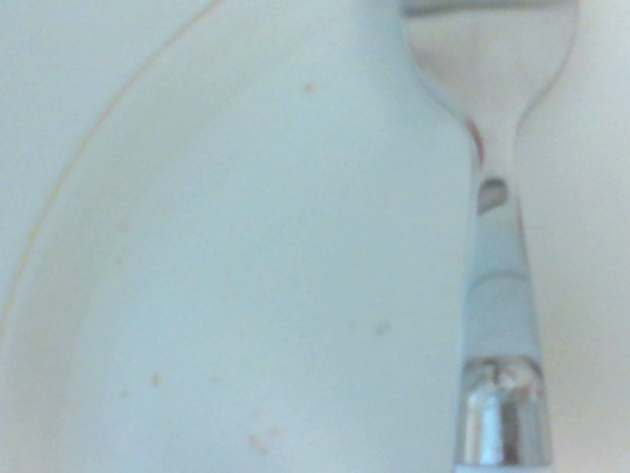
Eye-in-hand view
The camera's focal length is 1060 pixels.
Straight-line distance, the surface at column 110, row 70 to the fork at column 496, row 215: 6.3 centimeters.
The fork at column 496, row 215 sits 15.3 centimeters from the camera.
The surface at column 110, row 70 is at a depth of 16.3 centimeters.
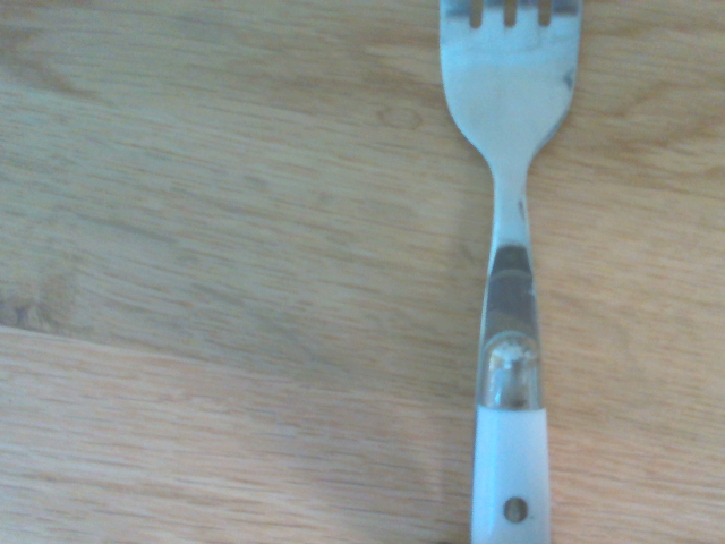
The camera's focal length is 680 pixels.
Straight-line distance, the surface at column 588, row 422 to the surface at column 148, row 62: 11.6 centimeters.
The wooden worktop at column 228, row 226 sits 14.2 centimeters from the camera.
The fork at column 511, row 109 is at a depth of 13.4 centimeters.
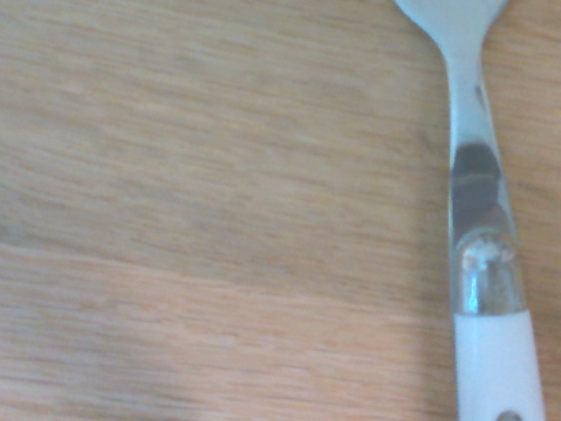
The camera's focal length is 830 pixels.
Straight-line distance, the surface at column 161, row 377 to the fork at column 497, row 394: 6.0 centimeters.
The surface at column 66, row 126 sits 15.4 centimeters from the camera.
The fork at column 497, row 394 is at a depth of 14.2 centimeters.
